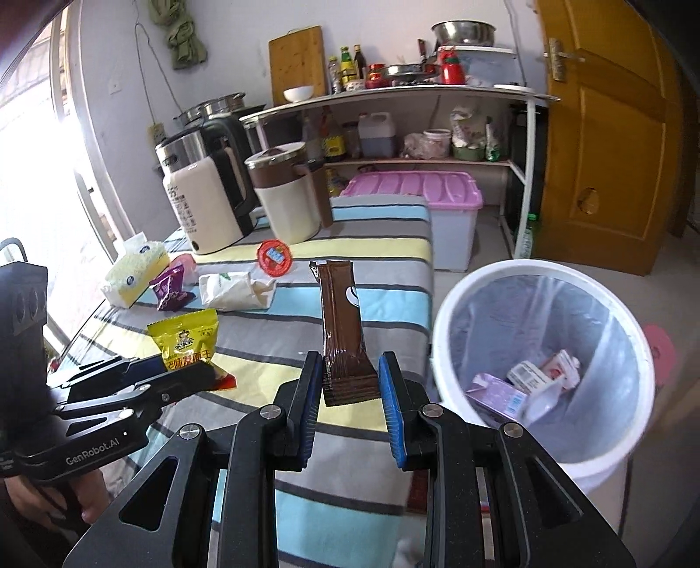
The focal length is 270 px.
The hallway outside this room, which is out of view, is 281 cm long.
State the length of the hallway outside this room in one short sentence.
The hallway is 281 cm long.
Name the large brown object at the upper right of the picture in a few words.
A wooden door
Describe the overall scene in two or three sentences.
A gripper with black arms and blue-lined jaws is in front of a table covered with a striped cloth, where snack packets, tissues and two tall kitchen appliances or jugs sit. To the right is a round white bin with a liner and some discarded packaging inside. Behind the table are a shelf with bottles and cookware, a storage box with a pink lid and a wooden door.
How far back from the lens is the white trash bin at (542,363)?
11in
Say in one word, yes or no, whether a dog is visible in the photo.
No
Give the 3D distance separating the surface at (436,510) and the surface at (286,413).
2in
